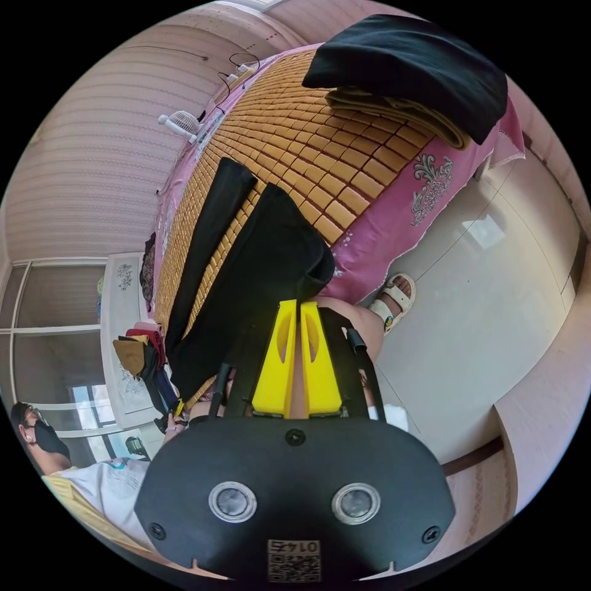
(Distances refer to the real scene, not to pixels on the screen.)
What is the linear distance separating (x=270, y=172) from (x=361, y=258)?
206mm

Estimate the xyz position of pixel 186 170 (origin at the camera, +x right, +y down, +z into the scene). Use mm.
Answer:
(-564, -660, 621)

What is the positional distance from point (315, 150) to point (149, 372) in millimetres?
1099

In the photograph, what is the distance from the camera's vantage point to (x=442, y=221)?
0.425 metres

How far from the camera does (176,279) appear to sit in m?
0.577

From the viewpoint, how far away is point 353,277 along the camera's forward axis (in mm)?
233

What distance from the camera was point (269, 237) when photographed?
0.230 m

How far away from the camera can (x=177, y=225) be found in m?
0.590

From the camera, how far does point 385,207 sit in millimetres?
160

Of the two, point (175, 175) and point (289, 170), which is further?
point (175, 175)

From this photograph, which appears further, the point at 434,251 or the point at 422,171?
the point at 434,251

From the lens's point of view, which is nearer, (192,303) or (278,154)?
(278,154)

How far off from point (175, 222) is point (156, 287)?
20.92 inches

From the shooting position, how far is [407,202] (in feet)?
0.521

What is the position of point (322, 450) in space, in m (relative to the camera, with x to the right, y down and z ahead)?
(0.007, 0.044, 0.039)

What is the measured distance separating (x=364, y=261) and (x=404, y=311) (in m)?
0.397

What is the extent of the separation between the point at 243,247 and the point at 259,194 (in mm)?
99

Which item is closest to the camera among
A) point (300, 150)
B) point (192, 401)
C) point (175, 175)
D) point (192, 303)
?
point (300, 150)

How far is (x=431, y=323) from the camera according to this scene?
1.545 ft

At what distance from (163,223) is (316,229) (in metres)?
1.202

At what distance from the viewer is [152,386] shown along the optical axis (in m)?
0.678

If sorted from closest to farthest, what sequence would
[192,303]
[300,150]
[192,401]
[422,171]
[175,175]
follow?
[422,171], [300,150], [192,303], [192,401], [175,175]

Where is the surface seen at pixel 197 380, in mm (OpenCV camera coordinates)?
(-313, 248, 457)
